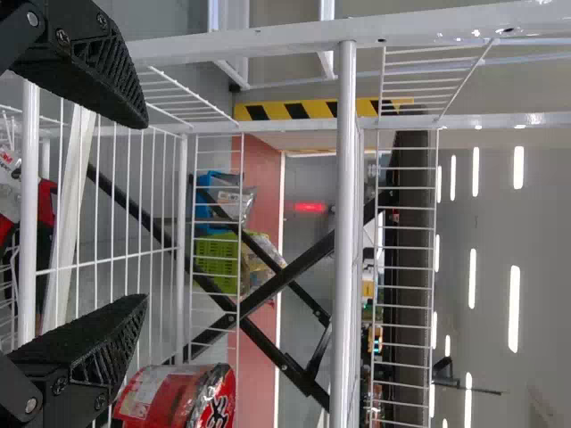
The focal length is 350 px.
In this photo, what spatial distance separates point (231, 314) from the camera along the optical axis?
68.6cm

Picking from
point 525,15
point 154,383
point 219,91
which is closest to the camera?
point 525,15

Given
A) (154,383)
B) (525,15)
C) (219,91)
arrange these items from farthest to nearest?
1. (219,91)
2. (154,383)
3. (525,15)

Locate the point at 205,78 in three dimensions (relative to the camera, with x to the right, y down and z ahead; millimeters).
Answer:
(-314, -523, 1385)

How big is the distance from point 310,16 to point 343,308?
5.127ft

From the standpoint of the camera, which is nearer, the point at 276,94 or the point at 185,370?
the point at 185,370

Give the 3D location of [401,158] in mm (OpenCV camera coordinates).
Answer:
(157, -71, 471)

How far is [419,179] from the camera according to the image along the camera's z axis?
1.500 feet

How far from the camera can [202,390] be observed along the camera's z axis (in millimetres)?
391

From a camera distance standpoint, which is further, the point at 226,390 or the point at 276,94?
the point at 276,94

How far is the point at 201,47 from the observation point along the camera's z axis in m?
0.253

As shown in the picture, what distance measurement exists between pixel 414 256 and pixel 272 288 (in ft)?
0.961

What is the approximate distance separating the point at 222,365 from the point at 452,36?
0.423 metres

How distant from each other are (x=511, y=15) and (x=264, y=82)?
1.432 metres

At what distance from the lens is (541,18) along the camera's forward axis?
0.667 feet

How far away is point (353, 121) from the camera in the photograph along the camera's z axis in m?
0.235

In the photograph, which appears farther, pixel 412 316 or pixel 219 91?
pixel 219 91

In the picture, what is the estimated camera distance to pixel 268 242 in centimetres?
137.4

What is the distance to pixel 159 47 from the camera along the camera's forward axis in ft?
0.859

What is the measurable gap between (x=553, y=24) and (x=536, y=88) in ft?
4.472

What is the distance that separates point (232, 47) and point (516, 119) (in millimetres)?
366

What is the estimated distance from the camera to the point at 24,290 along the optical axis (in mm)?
278

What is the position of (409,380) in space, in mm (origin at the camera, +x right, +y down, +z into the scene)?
(166, 227, 465)
